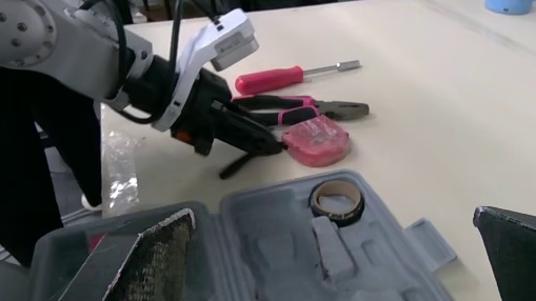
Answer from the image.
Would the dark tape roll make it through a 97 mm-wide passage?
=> yes
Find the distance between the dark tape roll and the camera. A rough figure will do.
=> roughly 342 mm
